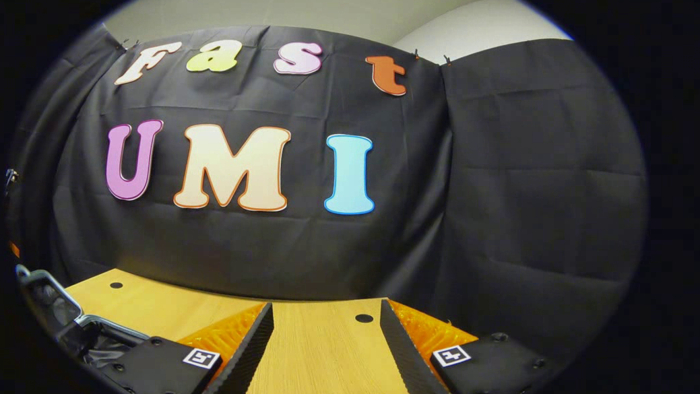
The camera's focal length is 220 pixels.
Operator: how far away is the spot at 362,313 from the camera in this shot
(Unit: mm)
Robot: 591 mm.
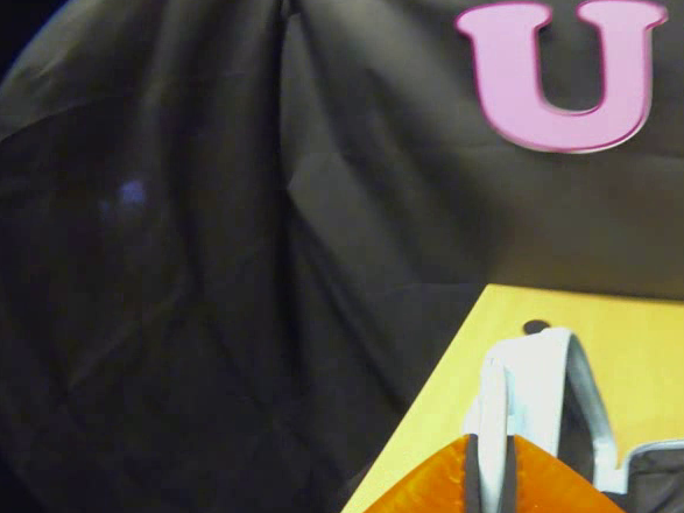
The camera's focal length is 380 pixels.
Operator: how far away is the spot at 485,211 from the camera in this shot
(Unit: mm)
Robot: 640 mm.
